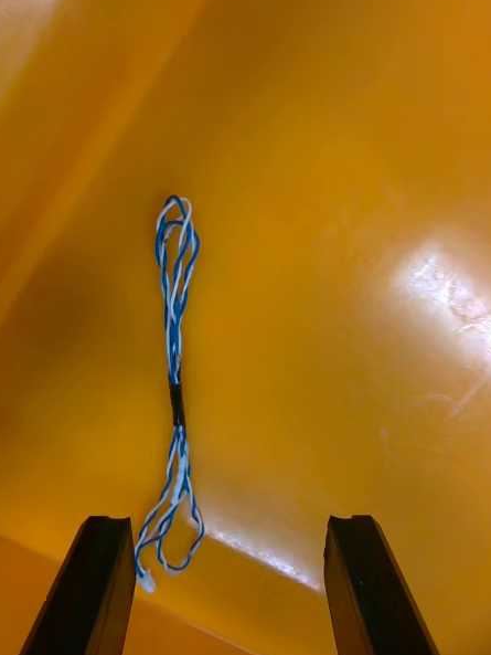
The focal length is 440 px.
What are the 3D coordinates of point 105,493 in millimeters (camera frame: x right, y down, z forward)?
(-54, 64, 166)

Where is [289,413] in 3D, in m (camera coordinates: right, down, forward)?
(0.016, 0.032, 0.163)

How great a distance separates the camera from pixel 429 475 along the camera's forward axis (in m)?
0.18

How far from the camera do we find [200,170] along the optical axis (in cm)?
13.3

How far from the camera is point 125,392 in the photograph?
15.4cm

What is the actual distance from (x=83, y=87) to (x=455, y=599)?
25.3cm

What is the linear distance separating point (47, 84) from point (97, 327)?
0.07 m

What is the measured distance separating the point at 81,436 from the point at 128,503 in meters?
0.03

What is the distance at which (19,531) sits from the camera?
0.17 m

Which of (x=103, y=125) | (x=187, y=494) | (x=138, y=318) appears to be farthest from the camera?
(x=187, y=494)

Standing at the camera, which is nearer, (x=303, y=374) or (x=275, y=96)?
(x=275, y=96)

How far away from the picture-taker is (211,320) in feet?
0.49

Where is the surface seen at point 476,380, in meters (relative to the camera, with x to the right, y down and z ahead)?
(0.087, 0.020, 0.166)

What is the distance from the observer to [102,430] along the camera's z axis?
158 millimetres

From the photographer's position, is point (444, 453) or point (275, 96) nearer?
point (275, 96)

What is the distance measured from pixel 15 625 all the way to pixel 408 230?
192mm

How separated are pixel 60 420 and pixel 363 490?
12.1 cm

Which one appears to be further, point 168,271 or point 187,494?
point 187,494

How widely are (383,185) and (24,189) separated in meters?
0.11

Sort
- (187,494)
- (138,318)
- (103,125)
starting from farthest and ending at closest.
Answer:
(187,494) > (138,318) > (103,125)

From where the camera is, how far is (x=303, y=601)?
0.636 feet

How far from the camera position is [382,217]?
0.469ft

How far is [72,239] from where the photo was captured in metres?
0.14
